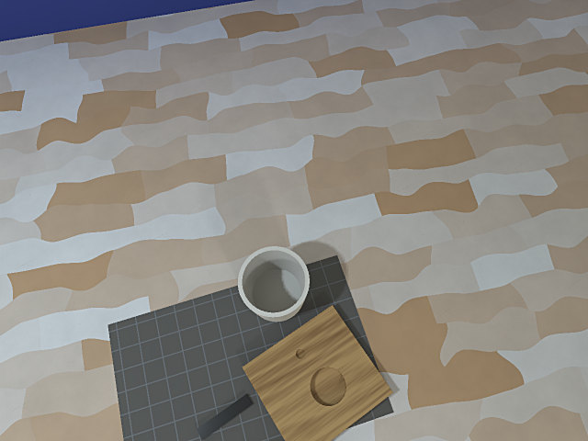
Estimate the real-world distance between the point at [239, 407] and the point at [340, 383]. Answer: 4.9 inches
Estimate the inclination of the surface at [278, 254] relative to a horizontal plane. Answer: 86°
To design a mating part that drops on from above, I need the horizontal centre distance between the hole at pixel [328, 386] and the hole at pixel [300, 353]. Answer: 1.9 inches
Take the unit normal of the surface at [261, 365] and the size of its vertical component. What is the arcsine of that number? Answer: 90°
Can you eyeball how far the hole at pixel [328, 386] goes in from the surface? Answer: 0.4 inches
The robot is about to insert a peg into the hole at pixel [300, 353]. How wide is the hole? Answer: 0.5 inches
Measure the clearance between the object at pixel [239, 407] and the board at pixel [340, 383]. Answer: 0.5 inches
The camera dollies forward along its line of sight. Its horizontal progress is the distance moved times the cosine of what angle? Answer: 69°
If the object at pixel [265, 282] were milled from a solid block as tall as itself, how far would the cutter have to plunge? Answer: 2.9 inches
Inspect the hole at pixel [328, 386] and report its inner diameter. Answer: 1.7 inches
